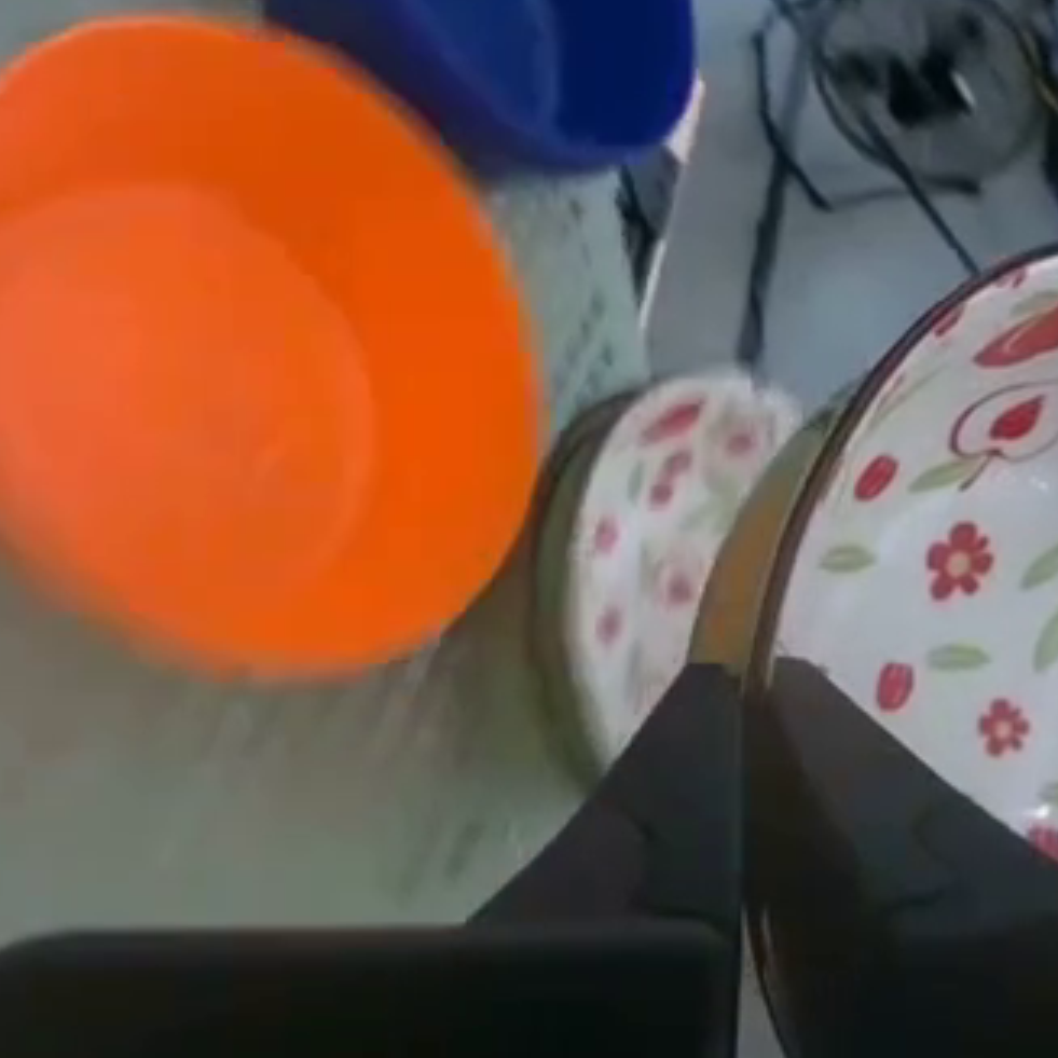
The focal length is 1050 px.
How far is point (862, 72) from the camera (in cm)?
223.3
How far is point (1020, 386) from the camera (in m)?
0.151
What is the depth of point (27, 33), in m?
0.205
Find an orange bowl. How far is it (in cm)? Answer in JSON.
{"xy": [228, 380], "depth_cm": 21.6}
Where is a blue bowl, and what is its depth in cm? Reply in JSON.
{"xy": [522, 33], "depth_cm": 29.8}
